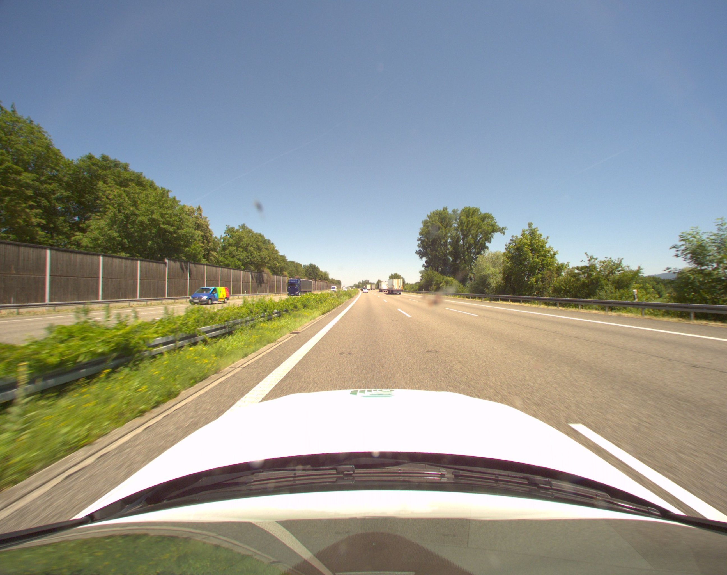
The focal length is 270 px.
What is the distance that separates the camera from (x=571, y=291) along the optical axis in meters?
22.5

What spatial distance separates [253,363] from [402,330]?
5.63 m

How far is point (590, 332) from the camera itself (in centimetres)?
891

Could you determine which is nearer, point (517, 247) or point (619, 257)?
point (619, 257)

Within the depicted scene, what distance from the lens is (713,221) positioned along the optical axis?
13.0 metres

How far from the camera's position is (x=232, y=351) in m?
6.26

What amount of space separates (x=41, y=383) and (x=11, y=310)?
84.2 feet

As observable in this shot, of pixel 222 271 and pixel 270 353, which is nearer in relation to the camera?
pixel 270 353

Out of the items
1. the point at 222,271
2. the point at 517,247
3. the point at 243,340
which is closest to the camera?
the point at 243,340

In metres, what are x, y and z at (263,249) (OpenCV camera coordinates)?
(-24.03, -8.10, 61.96)

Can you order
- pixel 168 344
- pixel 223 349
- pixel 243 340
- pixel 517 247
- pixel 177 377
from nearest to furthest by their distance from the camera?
pixel 177 377, pixel 168 344, pixel 223 349, pixel 243 340, pixel 517 247

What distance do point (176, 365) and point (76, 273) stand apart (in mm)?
28054

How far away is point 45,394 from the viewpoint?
134 inches

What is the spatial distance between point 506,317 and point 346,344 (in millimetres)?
10047

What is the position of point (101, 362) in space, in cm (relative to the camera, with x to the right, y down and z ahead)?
(-403, 113, 411)

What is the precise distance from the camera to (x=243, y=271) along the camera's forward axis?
2106 inches

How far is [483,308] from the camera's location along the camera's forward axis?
787 inches

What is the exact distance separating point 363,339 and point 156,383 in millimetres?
5359

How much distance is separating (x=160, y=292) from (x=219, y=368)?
3448 cm

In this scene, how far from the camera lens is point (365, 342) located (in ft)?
26.2

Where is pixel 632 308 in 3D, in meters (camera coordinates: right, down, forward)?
(16.17, 1.38, 16.65)

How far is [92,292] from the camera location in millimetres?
24053

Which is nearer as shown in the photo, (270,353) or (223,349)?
(223,349)
